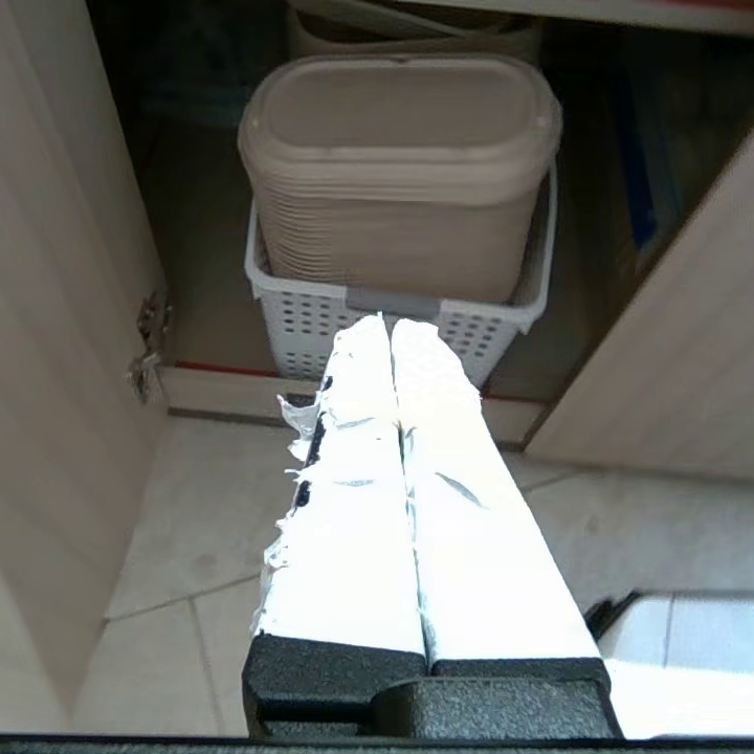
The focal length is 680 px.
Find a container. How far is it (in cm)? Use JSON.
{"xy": [398, 148], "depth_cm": 48.6}
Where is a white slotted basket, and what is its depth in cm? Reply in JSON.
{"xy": [310, 310], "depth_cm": 60.8}
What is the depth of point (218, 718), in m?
0.662
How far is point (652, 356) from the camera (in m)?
0.551
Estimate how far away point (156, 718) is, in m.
0.660
